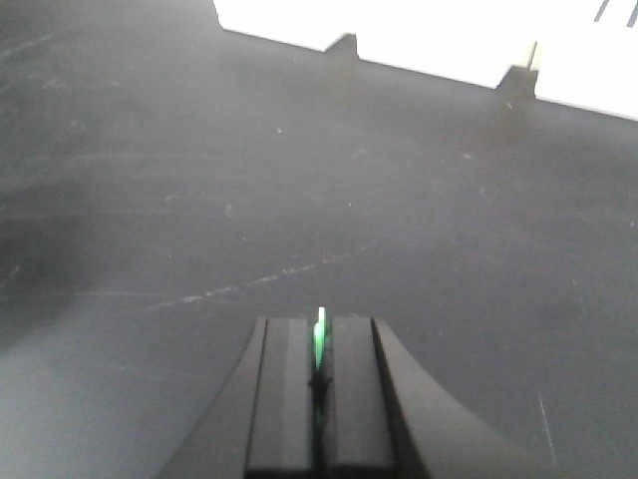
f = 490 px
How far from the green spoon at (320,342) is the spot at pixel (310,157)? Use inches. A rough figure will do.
10 in
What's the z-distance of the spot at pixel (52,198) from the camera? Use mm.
Its depth is about 319 mm.
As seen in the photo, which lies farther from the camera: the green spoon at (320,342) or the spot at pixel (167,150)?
the spot at pixel (167,150)
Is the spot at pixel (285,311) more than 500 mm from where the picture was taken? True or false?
false
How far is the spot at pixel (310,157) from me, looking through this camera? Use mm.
Roughly 342 mm.
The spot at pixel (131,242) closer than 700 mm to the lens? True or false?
true
